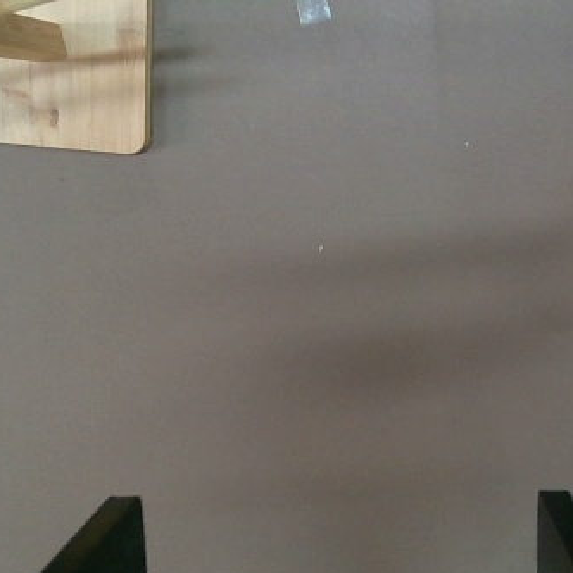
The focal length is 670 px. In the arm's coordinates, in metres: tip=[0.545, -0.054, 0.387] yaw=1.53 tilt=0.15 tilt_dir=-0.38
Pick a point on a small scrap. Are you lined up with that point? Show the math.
Small scrap: pixel (314, 0)
Going straight down, the gripper lands at: (397, 224)
Offset right in the picture ≈ -0.060 m
Offset up in the picture ≈ 0.173 m
Picture right, in the arm's axes = (cos(yaw), sin(yaw)) = (cos(1.53), sin(1.53)) = (0.041, 0.999)
Picture up, in the arm's axes = (-sin(yaw), cos(yaw)) = (-0.999, 0.041)
Move = offset right × picture right + offset up × picture up = -0.060 × (0.041, 0.999) + 0.173 × (-0.999, 0.041) = (-0.175, -0.053) m
New position = tip + move = (0.545, -0.054) + (-0.175, -0.053) = (0.370, -0.107) m
Distance to move = √((-0.175)² + (-0.053)²) = 0.183 m
Lined up (within 0.02 m)? 0.183 ≥ 0.02, so no
